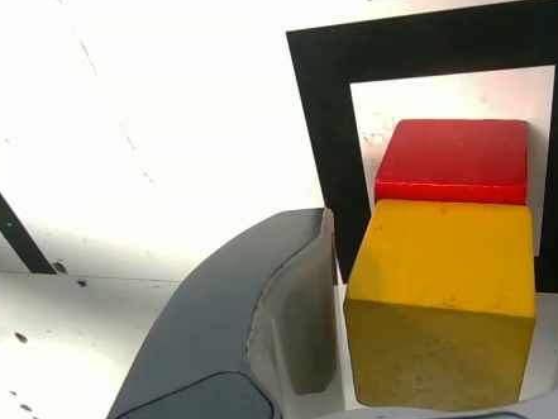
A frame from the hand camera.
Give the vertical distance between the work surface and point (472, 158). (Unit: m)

0.025m

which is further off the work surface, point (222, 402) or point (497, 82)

point (222, 402)

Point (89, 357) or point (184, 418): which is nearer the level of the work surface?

point (89, 357)

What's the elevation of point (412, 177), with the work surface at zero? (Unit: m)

0.036m

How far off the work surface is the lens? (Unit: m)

0.155m

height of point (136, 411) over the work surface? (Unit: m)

0.124m

